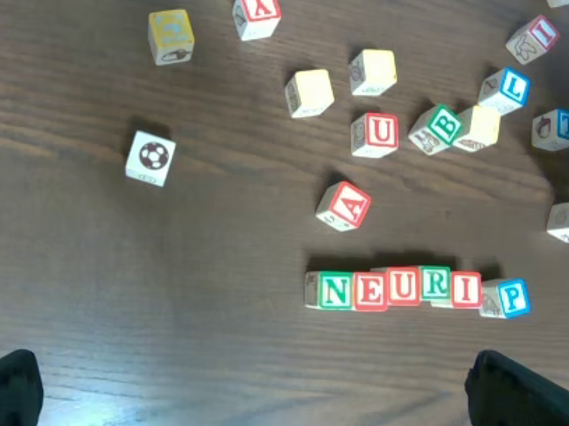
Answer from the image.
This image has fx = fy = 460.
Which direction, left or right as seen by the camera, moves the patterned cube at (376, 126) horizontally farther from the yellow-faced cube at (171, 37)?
Right.
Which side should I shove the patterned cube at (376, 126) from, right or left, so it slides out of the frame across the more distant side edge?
Right.
